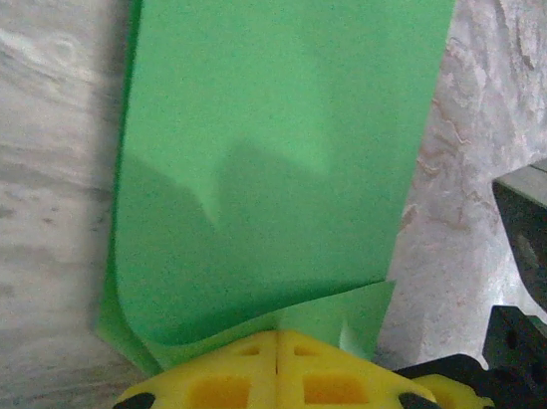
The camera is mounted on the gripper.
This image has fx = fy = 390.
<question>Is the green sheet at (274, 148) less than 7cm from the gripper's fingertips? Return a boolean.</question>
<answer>true</answer>
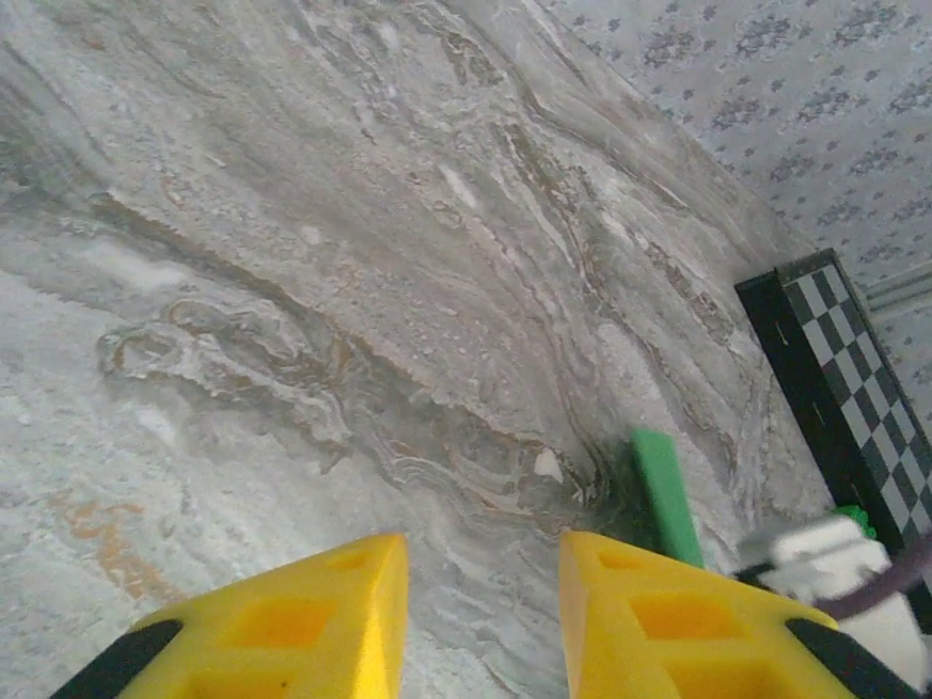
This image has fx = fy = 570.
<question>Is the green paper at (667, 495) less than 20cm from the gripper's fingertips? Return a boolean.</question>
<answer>false</answer>
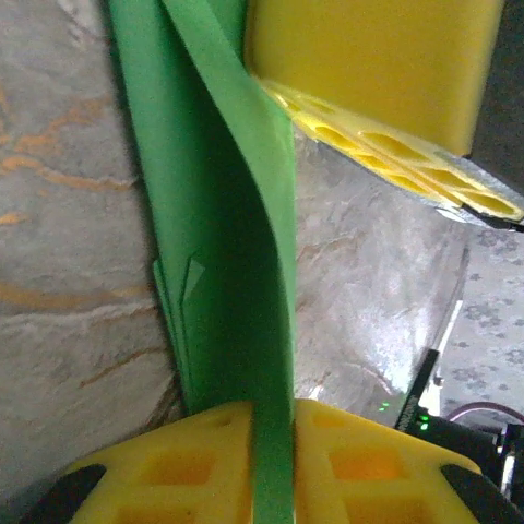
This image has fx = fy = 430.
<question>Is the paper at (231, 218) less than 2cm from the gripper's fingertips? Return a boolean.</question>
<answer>false</answer>
